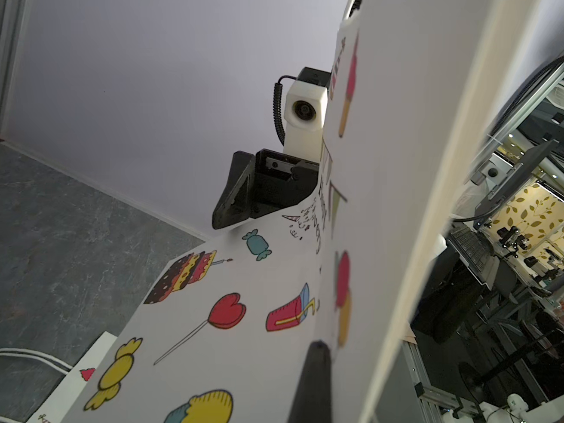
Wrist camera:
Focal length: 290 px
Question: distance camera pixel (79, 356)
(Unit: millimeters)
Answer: 511 millimeters

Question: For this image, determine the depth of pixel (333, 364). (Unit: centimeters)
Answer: 8.2 centimeters

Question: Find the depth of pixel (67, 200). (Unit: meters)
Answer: 0.693 meters

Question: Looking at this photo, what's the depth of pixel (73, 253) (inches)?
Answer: 24.5 inches

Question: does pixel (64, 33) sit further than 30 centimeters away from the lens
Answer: yes

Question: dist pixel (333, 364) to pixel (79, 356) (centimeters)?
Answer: 56.1 centimeters

